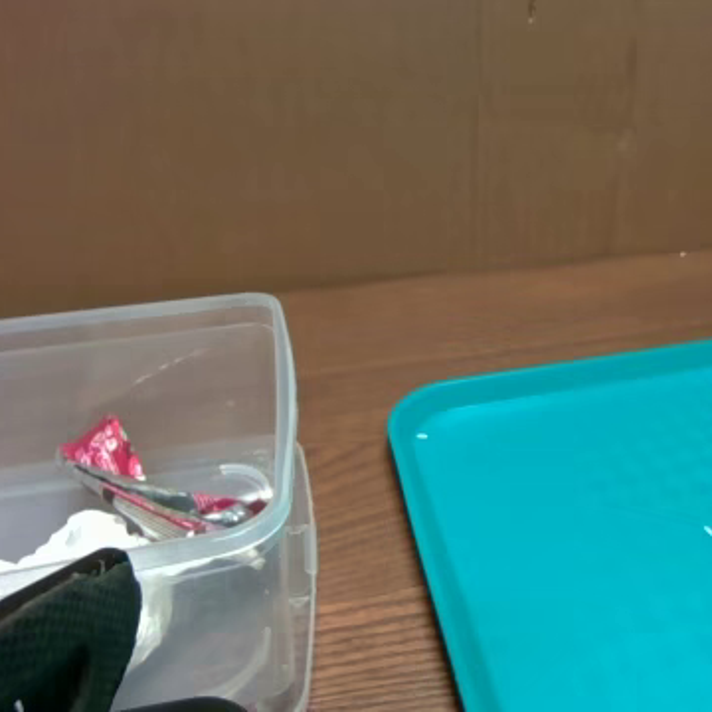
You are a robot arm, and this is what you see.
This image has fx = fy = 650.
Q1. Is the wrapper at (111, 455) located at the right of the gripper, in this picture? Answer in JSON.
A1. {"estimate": false}

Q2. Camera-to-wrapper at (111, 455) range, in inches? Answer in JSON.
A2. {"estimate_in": 12.9}

